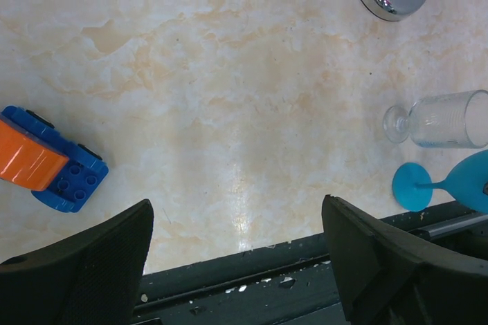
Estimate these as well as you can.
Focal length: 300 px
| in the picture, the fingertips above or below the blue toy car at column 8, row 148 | below |
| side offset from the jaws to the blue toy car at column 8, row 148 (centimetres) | 15.8 to the left |
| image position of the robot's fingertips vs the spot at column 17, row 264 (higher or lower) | higher |
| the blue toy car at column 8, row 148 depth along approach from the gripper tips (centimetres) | 5.7 |
